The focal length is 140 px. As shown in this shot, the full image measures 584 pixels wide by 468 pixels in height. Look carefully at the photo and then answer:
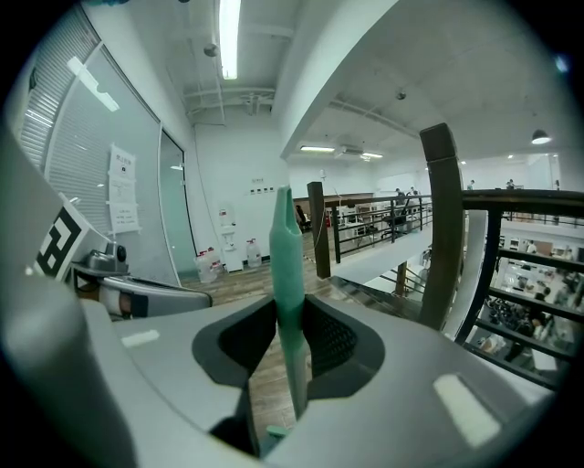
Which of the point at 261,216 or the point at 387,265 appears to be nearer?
the point at 387,265

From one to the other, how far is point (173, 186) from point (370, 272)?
131.85 inches

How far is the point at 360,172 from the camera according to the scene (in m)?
5.809

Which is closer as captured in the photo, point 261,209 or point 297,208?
point 261,209

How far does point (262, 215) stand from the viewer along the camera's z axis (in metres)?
2.711

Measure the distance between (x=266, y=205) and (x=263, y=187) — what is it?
358 millimetres

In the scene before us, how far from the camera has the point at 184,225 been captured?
6.418 feet

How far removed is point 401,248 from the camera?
2.261 m

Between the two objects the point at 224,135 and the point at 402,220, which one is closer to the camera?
the point at 224,135

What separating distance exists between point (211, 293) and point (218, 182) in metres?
1.969

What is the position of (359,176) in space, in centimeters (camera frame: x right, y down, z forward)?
(317.6, -244.2, 582.2)

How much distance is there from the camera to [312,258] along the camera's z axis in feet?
8.594

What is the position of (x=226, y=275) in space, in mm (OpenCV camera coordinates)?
(-1162, 827, 2272)

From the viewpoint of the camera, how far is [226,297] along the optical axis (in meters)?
1.581

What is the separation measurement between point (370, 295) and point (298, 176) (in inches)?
185.24

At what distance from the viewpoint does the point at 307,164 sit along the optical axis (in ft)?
16.753

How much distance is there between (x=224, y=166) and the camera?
7.906ft

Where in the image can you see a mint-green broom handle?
(285, 273)
